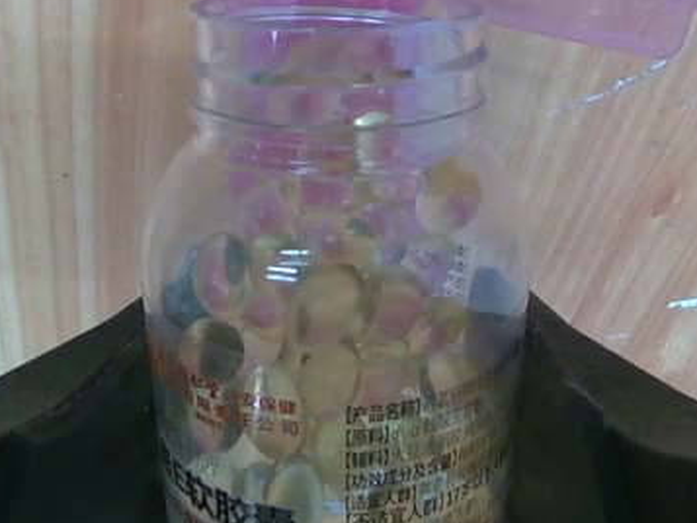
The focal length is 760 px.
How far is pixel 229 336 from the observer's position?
8.7 cm

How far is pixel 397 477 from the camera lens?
0.090m

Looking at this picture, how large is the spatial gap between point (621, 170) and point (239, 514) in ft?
0.438

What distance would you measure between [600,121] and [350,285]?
4.51 inches

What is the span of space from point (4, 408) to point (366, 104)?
0.162 ft

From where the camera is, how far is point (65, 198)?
0.166m

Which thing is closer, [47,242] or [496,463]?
[496,463]

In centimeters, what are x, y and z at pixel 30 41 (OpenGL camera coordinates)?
(-6.0, 4.1, -14.1)

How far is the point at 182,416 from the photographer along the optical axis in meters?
0.095

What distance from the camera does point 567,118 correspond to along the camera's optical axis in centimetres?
17.2

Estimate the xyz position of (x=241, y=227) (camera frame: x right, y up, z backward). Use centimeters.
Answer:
(-1.2, 0.4, -8.5)

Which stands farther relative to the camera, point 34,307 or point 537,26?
point 34,307

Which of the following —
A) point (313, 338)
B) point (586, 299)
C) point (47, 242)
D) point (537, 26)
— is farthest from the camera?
point (586, 299)

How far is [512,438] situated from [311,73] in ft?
0.192

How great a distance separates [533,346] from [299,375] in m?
0.034

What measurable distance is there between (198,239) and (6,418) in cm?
2.7

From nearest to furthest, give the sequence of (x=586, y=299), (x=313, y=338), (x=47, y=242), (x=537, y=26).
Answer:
(x=313, y=338)
(x=537, y=26)
(x=47, y=242)
(x=586, y=299)

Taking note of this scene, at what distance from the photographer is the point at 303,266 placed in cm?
8.3

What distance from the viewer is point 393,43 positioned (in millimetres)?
80

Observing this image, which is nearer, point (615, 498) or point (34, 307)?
point (615, 498)

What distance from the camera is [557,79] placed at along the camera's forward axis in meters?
0.165

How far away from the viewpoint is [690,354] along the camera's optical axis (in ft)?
0.794

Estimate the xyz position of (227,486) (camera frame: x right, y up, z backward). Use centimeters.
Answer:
(-1.4, -2.6, -9.3)
